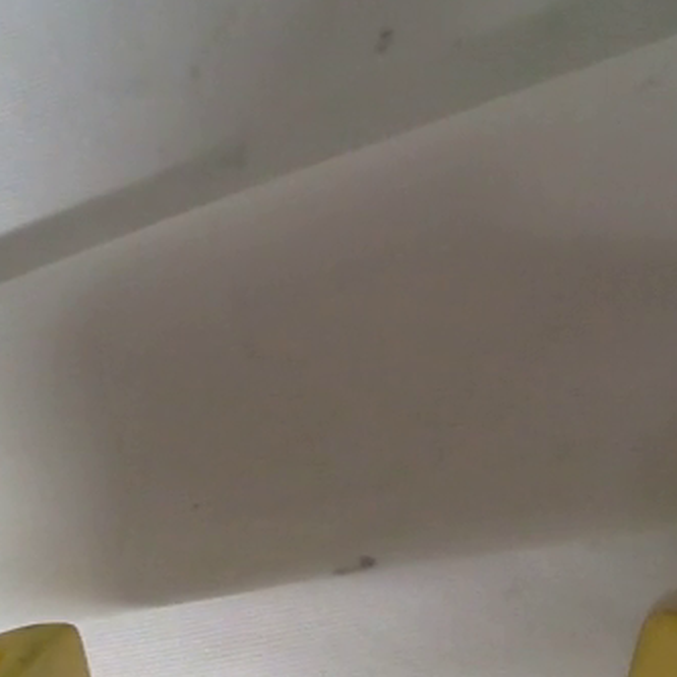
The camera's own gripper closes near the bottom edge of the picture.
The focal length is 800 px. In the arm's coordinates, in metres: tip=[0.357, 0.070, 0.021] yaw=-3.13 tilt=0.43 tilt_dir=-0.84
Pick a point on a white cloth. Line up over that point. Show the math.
White cloth: at (529, 354)
Going straight down, the gripper lands at: (389, 619)
Offset right in the image ≈ 0.017 m
Offset up in the image ≈ 0.035 m
Image right, in the arm's axes = (cos(yaw), sin(yaw)) = (cos(-3.13), sin(-3.13)) = (-1.000, -0.012)
Image up, in the arm's axes = (-sin(yaw), cos(yaw)) = (0.012, -1.000)
Move = offset right × image right + offset up × image up = 0.017 × (-1.000, -0.012) + 0.035 × (0.012, -1.000) = (-0.017, -0.035) m
New position = tip + move = (0.357, 0.070) + (-0.017, -0.035) = (0.340, 0.035) m
Length of the move = √((-0.017)² + (-0.035)²) = 0.039 m
Lined up already (within 0.02 m)? 0.039 ≥ 0.02, so no
